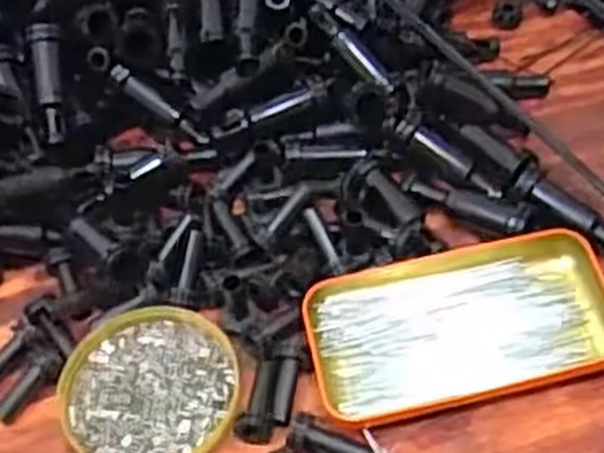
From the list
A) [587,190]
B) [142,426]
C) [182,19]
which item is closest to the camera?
[142,426]

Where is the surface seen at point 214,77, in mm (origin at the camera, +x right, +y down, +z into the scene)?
(-49, -84, 541)

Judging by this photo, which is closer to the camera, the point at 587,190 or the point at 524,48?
the point at 587,190

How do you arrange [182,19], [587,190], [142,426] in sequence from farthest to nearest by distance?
[182,19] > [587,190] > [142,426]

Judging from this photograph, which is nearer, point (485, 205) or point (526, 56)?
point (485, 205)

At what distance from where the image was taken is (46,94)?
1.731 feet

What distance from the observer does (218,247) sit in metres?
0.49

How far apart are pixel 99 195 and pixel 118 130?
54mm

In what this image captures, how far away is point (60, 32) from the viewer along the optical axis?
55.2cm

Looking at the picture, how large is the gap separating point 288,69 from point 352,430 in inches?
8.43

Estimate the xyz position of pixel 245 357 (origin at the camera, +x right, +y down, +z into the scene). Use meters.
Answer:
(-0.027, 0.063, 0.463)

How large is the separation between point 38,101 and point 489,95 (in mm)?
244

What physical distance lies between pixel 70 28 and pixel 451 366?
0.953ft

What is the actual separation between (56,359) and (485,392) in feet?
0.68

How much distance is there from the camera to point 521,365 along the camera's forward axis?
1.478 ft

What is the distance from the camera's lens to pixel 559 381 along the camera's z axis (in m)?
0.45

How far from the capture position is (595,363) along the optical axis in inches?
17.43

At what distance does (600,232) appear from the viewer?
481 millimetres

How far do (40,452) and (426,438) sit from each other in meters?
0.18

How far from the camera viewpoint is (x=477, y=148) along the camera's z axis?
52.3cm

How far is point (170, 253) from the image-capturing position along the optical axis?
1.621 ft

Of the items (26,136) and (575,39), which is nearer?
(26,136)

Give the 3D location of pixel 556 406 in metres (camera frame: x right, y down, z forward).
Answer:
(0.118, 0.084, 0.440)
